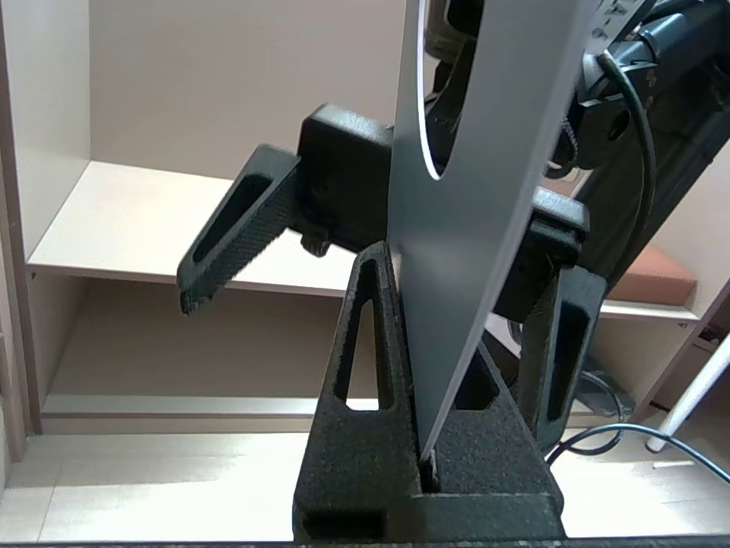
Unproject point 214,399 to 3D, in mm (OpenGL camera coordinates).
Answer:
(-334, -279, -1080)

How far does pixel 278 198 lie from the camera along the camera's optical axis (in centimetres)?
20.1

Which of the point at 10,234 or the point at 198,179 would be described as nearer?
the point at 10,234

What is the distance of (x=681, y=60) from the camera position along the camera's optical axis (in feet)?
0.992

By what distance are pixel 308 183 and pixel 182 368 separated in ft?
3.407

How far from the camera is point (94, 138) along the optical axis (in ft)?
3.769

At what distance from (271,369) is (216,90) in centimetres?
68.0

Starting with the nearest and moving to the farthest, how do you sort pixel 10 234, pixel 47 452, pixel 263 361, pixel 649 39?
pixel 649 39 < pixel 10 234 < pixel 47 452 < pixel 263 361

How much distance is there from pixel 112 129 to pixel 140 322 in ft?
1.544

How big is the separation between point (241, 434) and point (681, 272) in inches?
46.78

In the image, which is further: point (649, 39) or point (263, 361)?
point (263, 361)

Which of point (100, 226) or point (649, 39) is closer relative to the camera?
point (649, 39)

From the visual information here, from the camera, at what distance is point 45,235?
2.859 ft

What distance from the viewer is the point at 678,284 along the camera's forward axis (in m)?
1.291

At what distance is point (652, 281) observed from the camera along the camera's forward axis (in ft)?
4.148

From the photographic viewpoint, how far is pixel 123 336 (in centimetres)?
116.5

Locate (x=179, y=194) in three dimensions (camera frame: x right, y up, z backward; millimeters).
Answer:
(-430, 184, -1133)

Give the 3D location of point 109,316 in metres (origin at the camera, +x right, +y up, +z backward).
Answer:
(-0.641, -0.106, -1.210)

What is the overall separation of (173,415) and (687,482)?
4.550 ft

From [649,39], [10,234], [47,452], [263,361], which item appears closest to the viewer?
[649,39]

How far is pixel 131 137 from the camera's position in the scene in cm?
116.7

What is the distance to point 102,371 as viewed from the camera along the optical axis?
3.499 ft

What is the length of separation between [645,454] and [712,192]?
75.3 centimetres
